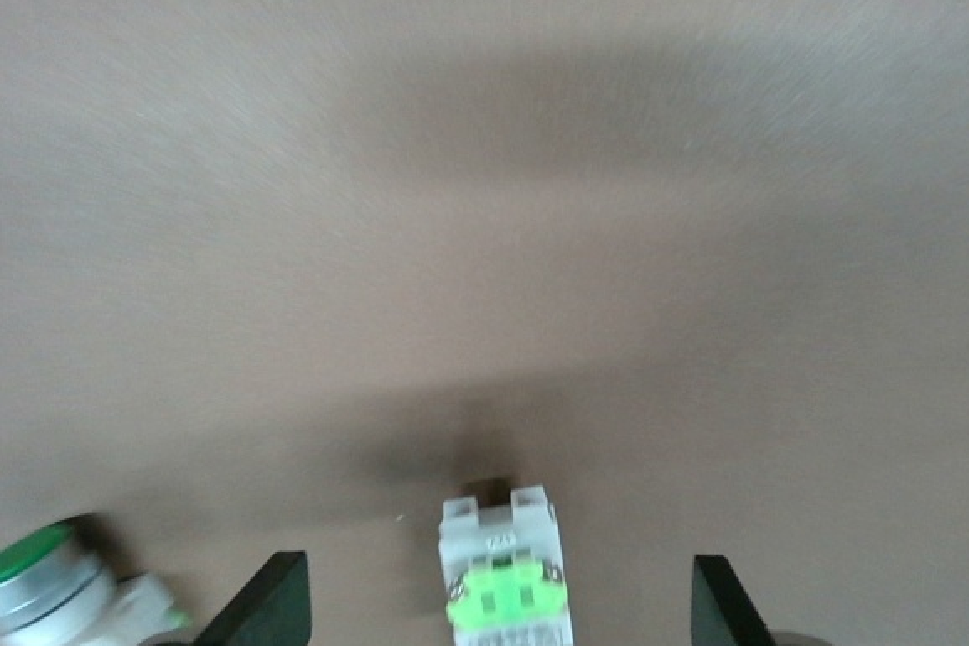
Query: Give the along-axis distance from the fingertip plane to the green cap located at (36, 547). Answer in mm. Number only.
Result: 23
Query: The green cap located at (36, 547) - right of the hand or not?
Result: no
